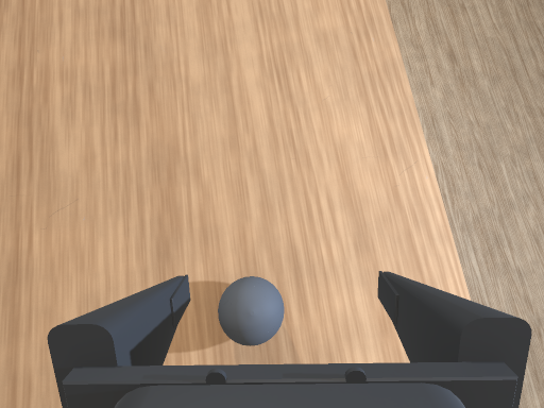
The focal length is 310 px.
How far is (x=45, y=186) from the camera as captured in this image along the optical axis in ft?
0.924

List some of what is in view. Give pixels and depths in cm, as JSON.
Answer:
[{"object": "ball", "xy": [251, 310], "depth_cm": 22.2}]

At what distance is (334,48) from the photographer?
13.61 inches

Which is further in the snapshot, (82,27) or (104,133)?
(82,27)

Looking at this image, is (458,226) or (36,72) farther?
(458,226)

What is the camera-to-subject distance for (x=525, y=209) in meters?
1.104

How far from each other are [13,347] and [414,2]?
1620mm

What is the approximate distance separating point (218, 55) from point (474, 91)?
4.090ft

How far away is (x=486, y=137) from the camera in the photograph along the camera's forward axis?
1.163m

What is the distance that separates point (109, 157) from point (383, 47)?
0.313 meters

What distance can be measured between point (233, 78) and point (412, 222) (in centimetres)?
23.3

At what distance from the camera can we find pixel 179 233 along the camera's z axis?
0.924 feet

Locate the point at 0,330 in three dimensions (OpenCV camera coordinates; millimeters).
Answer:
(-218, 102, 250)

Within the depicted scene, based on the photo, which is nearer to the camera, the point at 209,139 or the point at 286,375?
the point at 286,375

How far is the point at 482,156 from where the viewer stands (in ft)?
3.746

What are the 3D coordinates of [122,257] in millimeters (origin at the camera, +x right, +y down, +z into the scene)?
(-130, 47, 272)

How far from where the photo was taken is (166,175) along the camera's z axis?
0.294m

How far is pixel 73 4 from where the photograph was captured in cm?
33.0
